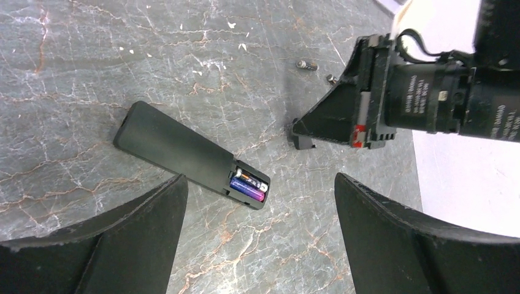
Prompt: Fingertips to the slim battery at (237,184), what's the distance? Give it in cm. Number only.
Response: 9.9

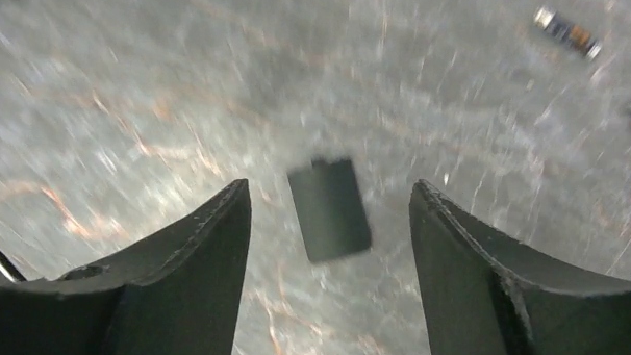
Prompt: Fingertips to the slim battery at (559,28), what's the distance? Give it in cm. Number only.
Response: 19.2

